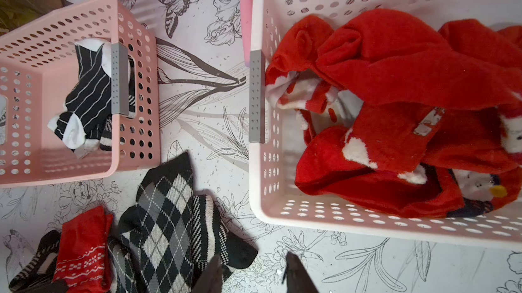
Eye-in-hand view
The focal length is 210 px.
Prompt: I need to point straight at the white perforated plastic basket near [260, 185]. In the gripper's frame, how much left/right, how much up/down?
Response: 0.005 m right, then 0.021 m down

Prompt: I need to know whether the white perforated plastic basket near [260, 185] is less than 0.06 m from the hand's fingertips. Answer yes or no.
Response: No

